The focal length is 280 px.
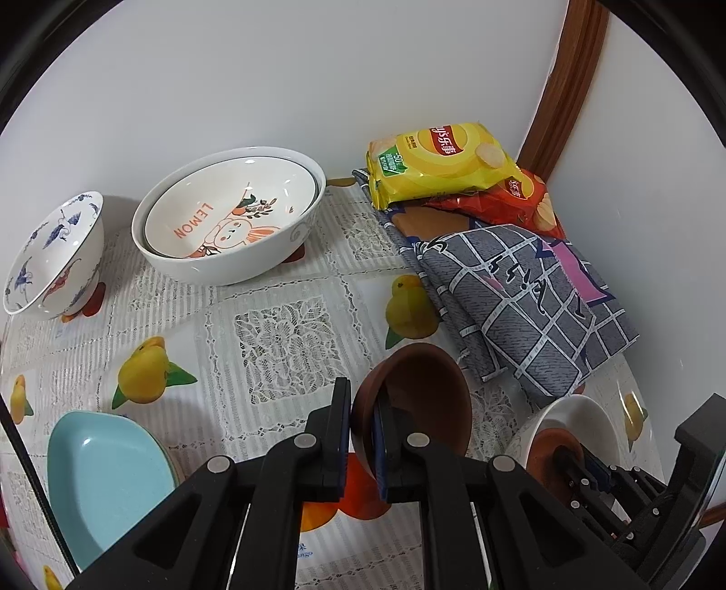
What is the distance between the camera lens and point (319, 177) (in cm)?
24.4

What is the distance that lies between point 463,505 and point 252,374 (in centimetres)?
18.3

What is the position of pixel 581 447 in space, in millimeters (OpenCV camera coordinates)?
(178, 106, 152)

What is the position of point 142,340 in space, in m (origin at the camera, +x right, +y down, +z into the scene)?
(-0.196, 0.023, 0.197)

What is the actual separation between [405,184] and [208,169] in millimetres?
230

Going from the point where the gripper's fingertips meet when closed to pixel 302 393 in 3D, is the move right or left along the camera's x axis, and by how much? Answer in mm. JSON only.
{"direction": "left", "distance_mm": 41}

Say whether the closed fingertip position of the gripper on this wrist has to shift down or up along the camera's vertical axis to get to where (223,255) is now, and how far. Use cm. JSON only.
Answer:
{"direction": "up", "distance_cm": 7.6}

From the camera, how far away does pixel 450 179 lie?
271mm

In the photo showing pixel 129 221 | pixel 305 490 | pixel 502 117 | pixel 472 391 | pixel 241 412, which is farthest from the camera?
pixel 502 117

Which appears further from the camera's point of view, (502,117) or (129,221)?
(502,117)

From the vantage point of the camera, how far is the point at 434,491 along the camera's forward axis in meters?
0.056

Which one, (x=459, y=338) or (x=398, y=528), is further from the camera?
(x=459, y=338)

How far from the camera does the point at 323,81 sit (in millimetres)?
242

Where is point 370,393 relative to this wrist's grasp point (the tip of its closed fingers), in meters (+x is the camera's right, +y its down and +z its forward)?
(0.005, -0.005, -0.028)

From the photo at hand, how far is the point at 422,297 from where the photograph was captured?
254mm

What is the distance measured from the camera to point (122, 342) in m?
0.192

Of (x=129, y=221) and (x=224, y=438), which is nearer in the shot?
(x=224, y=438)

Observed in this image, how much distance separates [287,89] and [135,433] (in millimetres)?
364

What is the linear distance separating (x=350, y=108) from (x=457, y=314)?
11.27 inches

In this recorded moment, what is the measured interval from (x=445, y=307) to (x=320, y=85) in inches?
11.54

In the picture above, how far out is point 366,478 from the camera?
17.1cm

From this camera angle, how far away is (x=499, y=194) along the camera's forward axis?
0.298 metres

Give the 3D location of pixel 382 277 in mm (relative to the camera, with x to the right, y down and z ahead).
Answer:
(22, -36, 262)

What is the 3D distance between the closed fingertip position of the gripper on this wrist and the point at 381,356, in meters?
0.095

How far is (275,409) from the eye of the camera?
189 mm

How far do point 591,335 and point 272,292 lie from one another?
0.346 metres

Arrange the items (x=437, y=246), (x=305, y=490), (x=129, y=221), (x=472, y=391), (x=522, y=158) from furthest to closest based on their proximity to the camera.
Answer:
1. (x=522, y=158)
2. (x=129, y=221)
3. (x=437, y=246)
4. (x=472, y=391)
5. (x=305, y=490)
